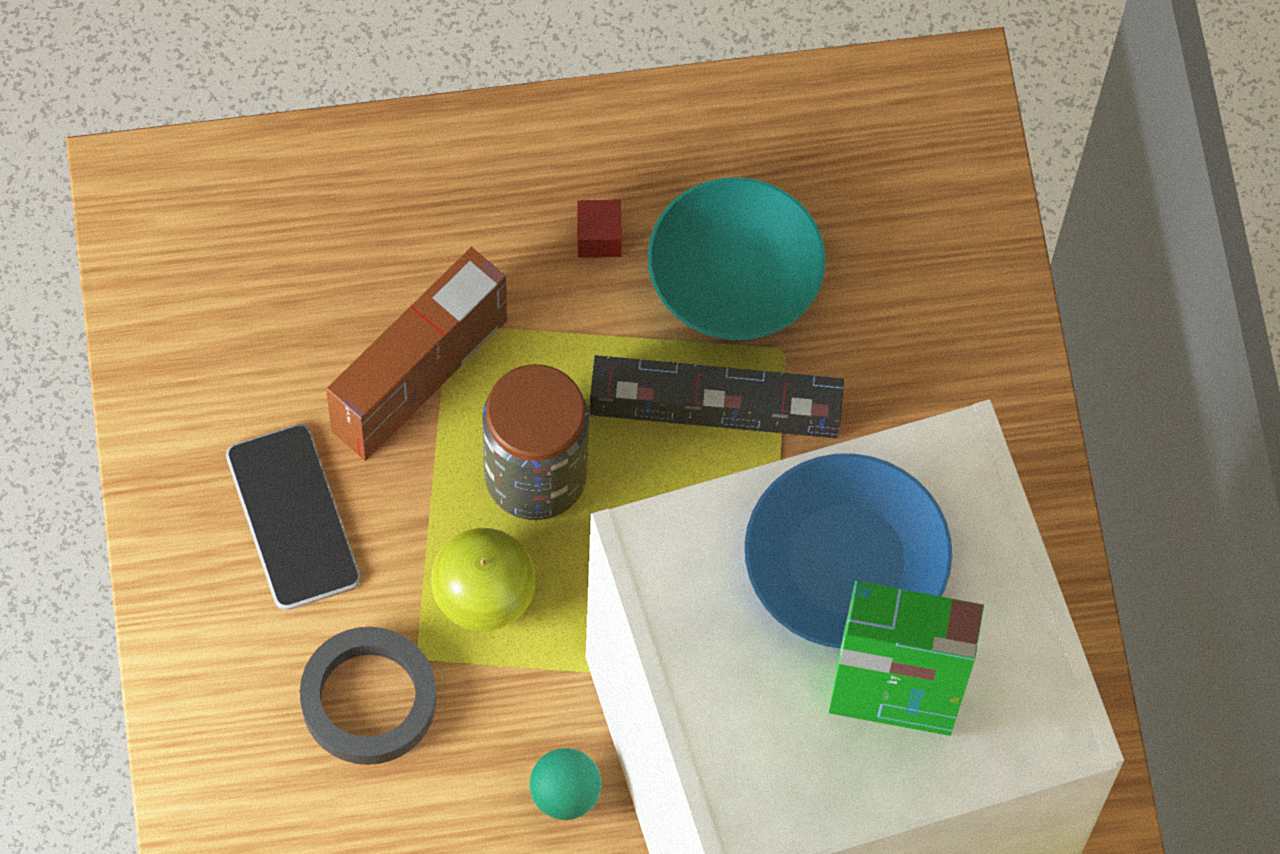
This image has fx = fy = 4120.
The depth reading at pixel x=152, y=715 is 3.28 meters.
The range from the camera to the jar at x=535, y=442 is 3.22 meters.
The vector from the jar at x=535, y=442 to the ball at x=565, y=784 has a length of 0.27 meters.
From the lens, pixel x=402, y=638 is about 3.29 meters away.
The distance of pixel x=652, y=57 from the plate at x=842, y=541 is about 1.61 meters.
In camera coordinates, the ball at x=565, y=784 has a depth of 3.21 meters.
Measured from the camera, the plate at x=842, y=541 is 2.99 meters away.
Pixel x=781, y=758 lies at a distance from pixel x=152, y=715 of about 0.60 meters.
